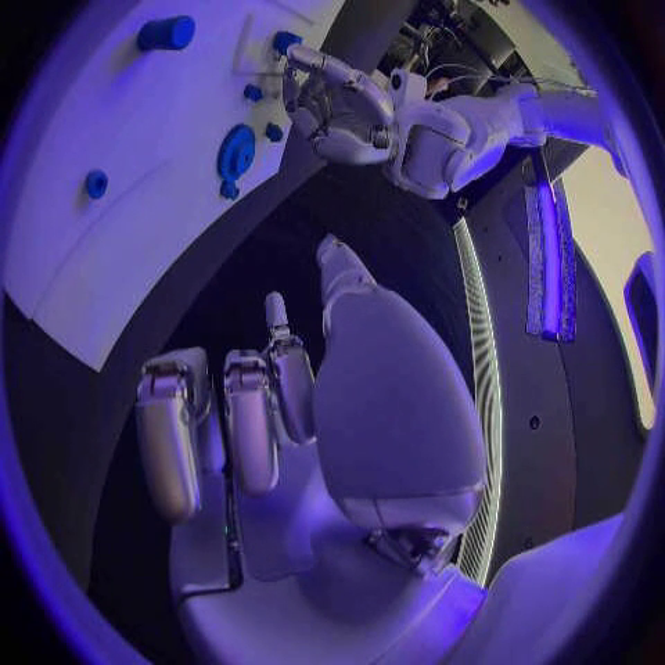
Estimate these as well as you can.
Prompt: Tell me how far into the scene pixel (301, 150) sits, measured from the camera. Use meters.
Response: 0.369 m

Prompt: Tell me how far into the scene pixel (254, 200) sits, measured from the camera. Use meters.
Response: 0.320 m

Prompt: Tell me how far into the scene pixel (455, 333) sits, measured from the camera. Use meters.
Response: 1.287 m

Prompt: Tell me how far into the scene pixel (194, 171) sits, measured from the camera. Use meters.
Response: 0.138 m

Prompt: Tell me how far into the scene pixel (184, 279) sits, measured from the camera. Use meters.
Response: 0.236 m

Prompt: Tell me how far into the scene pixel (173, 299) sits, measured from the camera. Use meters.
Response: 0.229 m

